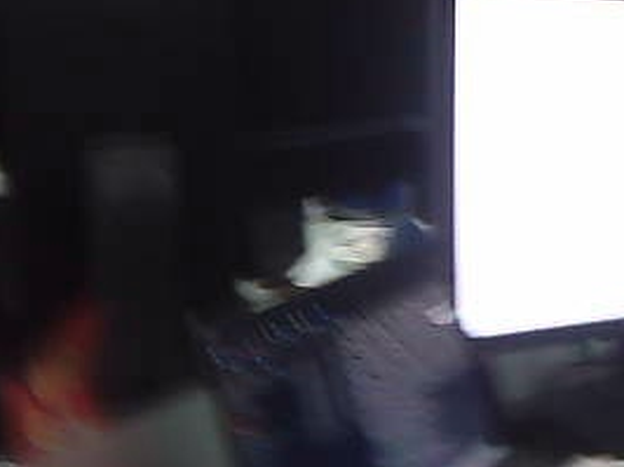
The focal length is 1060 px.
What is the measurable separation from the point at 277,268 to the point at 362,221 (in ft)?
0.463

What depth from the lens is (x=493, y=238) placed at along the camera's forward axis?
1005 millimetres

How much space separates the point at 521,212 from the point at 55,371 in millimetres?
449

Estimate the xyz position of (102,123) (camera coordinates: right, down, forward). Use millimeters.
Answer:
(-175, -93, 900)

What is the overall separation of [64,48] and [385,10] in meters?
0.384

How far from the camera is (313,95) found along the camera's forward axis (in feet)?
3.483

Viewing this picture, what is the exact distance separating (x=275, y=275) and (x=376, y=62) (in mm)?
259

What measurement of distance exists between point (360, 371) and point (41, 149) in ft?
1.023

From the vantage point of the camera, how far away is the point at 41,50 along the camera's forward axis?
86.5 centimetres

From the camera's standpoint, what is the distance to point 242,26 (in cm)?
98.9

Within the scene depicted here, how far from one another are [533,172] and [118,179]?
0.388 meters

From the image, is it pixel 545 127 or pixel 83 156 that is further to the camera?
pixel 545 127

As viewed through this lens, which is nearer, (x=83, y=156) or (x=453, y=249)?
(x=83, y=156)

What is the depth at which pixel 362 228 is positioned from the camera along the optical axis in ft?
3.790

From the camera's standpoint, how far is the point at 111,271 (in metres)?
0.901

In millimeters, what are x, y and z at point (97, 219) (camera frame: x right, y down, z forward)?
(-176, -12, 891)

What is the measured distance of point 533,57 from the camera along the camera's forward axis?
3.248 ft

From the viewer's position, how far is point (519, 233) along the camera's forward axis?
3.316 ft

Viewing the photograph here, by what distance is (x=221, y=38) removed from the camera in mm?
972

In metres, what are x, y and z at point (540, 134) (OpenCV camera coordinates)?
(0.219, -0.094, 1.003)
